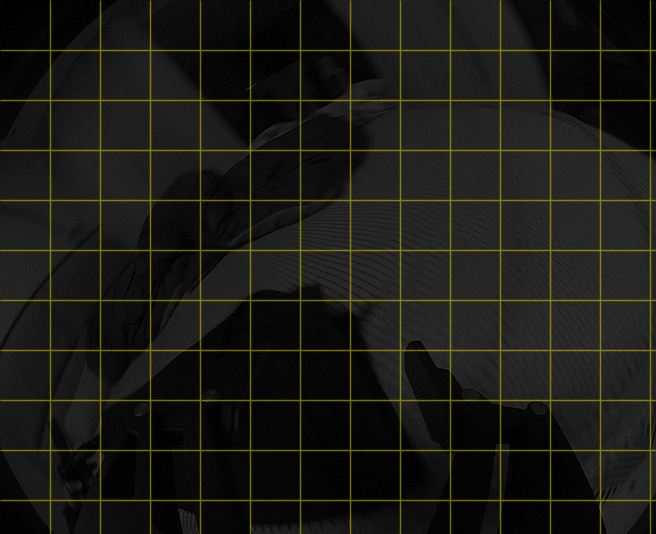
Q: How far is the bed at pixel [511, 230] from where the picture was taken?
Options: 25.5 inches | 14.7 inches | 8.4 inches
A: 8.4 inches
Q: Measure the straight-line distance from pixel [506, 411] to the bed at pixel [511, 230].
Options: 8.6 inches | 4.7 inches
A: 8.6 inches
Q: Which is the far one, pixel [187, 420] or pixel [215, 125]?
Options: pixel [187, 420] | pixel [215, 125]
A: pixel [215, 125]
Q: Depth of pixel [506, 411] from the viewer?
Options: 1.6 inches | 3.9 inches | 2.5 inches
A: 2.5 inches
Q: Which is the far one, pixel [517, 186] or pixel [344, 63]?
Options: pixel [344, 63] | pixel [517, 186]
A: pixel [344, 63]
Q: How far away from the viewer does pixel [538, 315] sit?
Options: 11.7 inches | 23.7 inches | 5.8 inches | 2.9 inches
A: 5.8 inches
